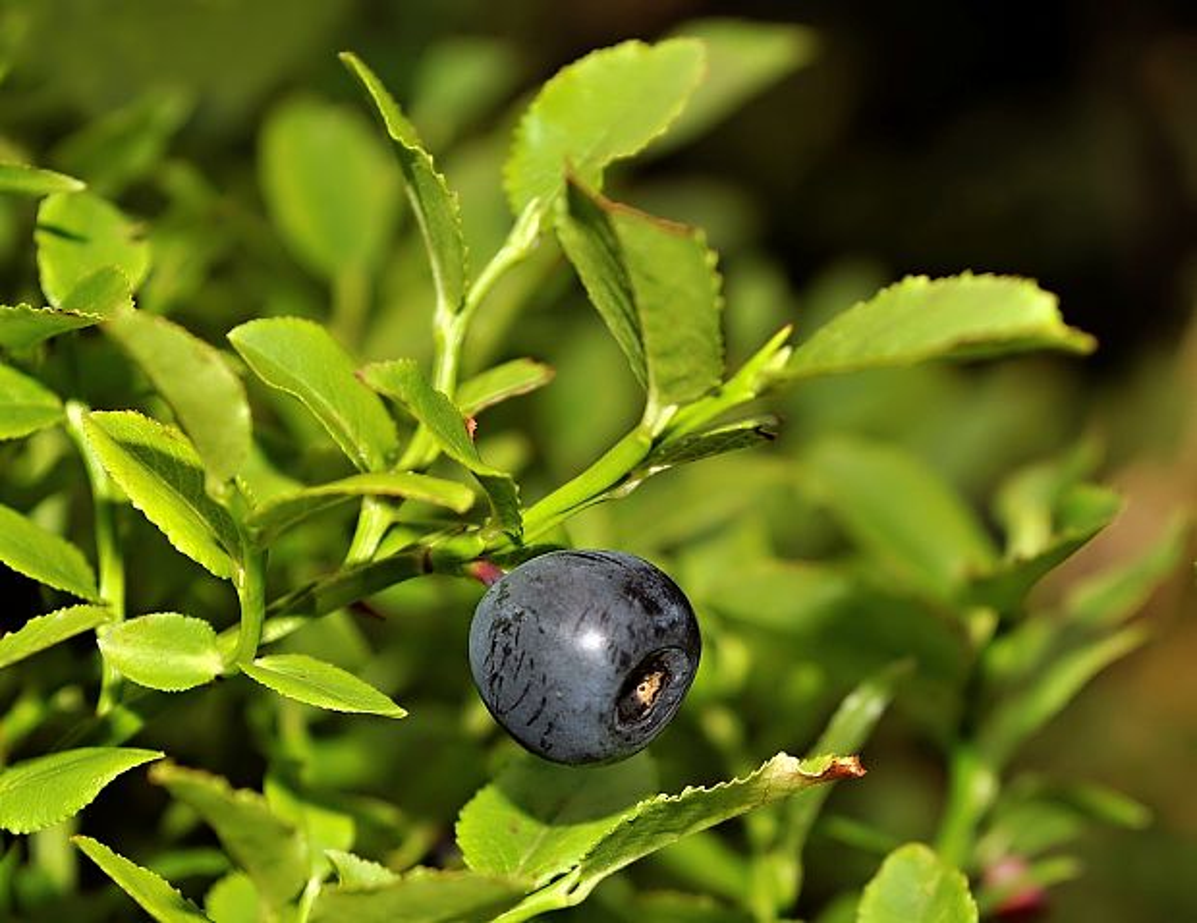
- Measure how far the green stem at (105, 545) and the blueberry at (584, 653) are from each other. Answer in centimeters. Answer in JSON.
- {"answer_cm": 2.1}
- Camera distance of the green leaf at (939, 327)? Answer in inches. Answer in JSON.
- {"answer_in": 3.8}
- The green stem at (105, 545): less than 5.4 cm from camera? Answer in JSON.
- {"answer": false}
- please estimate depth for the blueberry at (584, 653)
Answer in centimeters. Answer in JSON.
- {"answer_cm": 10.1}
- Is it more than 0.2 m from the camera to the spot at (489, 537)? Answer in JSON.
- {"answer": false}
